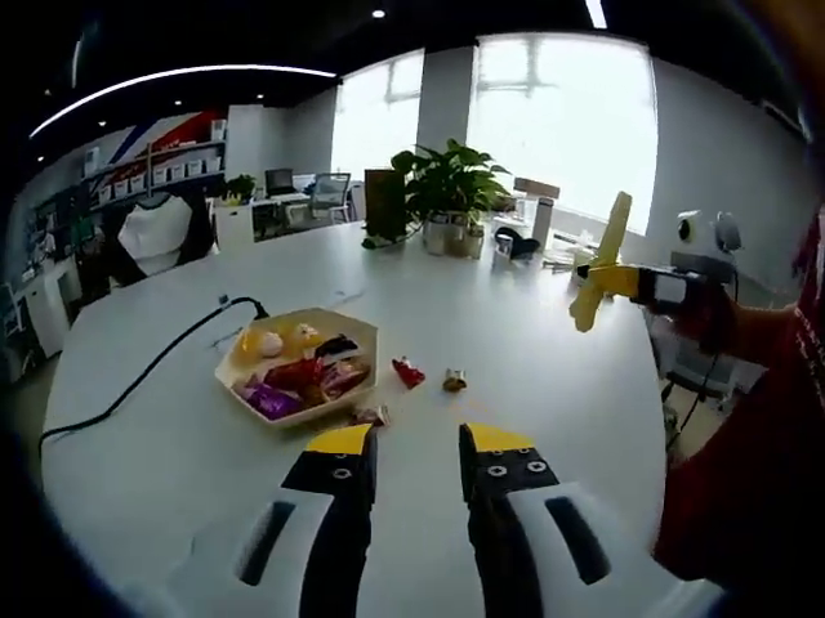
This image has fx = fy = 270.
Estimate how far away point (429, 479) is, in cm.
20.3
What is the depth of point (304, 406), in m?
0.246
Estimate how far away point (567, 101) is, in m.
1.550
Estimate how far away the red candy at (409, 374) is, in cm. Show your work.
Real size ≈ 4.4 cm
Edges: (393, 358), (419, 384)
Size in pixels = √((419 - 393)² + (384 - 358)²) = 37 px
Distance = focal length · real size / size in pixels = 270 · 4.4 / 37 = 32.1 cm
